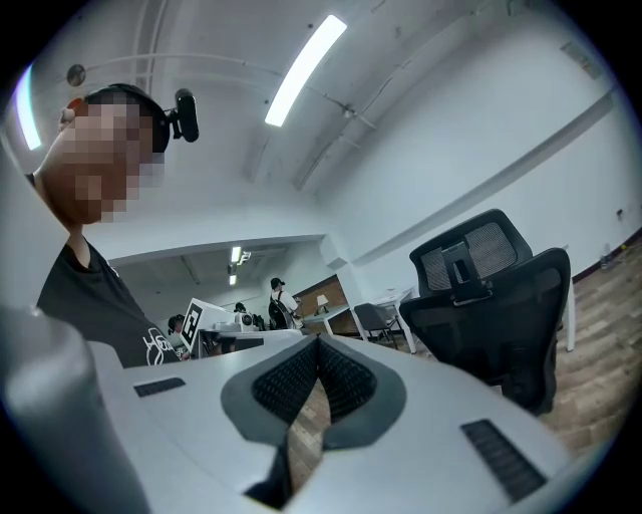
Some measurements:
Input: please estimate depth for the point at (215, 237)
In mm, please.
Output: Maybe 1693 millimeters.
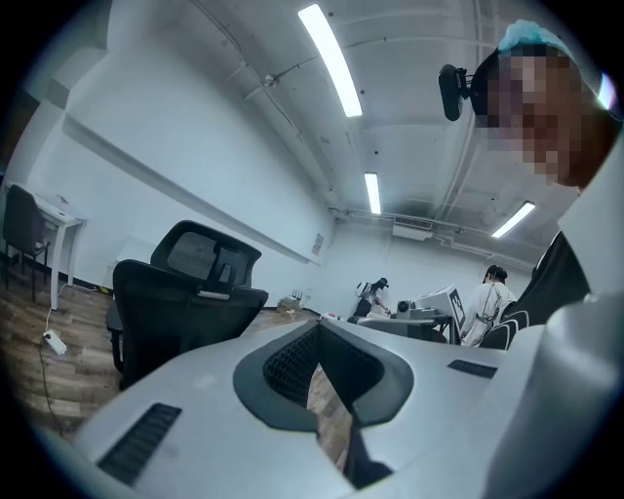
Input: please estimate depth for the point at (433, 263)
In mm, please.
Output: Maybe 3014 millimeters.
